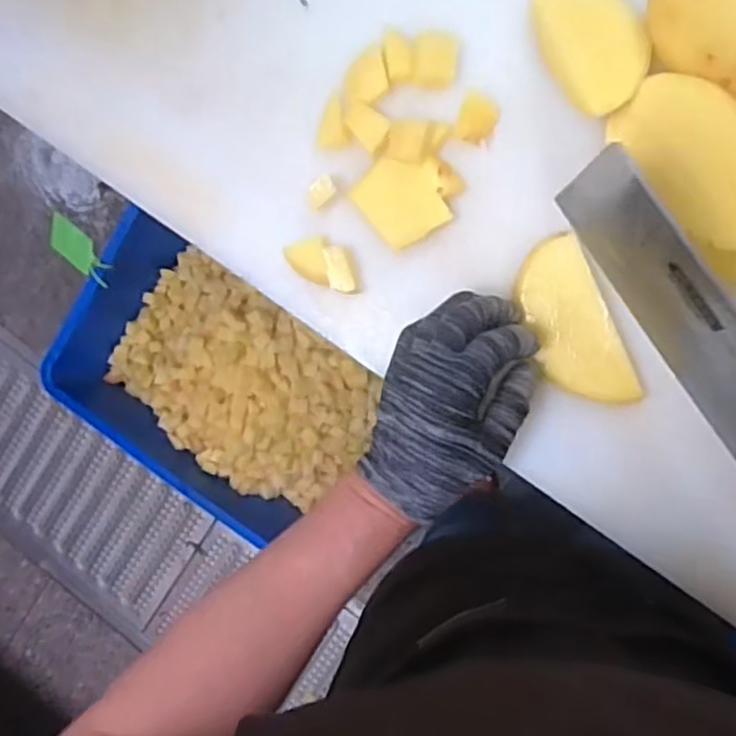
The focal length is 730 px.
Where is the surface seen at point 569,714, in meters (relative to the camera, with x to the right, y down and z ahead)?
(0.075, 0.130, 0.271)

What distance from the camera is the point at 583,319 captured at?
17.31 inches

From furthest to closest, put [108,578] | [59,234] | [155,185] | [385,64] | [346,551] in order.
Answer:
[108,578] > [59,234] > [155,185] > [385,64] > [346,551]

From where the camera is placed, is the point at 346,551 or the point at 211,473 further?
the point at 211,473

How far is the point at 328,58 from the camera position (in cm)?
48.9

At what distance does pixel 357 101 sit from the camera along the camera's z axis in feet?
1.535

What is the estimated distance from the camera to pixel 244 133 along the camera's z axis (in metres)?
0.503

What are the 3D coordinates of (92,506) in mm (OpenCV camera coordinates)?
(-596, 299, 1569)

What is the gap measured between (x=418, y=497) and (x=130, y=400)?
43.06 inches

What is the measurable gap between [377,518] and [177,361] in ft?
3.227

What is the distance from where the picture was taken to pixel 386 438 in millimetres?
425

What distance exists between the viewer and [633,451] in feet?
1.479

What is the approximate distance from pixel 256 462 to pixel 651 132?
0.963 metres

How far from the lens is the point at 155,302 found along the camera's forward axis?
138.2cm

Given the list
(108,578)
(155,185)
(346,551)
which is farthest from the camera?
(108,578)

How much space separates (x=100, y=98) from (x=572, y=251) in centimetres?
34.2

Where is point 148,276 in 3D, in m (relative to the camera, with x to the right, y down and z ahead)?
(-0.409, -0.171, 1.354)

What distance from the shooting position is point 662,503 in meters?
0.444

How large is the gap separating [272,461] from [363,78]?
882 mm

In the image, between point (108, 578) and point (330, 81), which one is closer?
point (330, 81)

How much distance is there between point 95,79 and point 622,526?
46.6 cm

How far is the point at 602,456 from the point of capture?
455mm

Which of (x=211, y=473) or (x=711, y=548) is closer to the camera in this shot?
(x=711, y=548)
